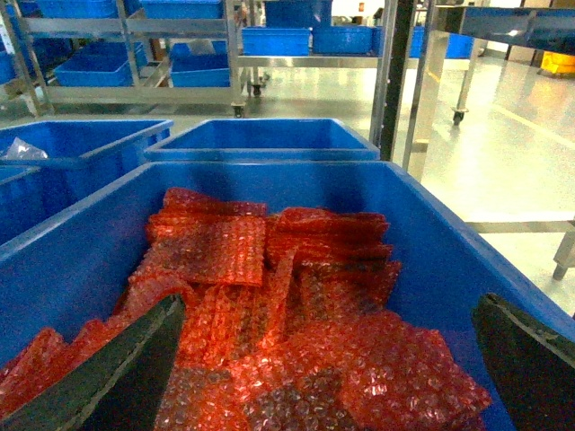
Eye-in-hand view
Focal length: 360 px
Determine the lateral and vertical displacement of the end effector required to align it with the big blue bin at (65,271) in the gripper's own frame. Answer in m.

The in-plane displacement from the gripper axis to the big blue bin at (65,271) amounts to 0.20m to the left and 0.11m down.

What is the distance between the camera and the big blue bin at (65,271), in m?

The big blue bin at (65,271) sits about 0.30m away.

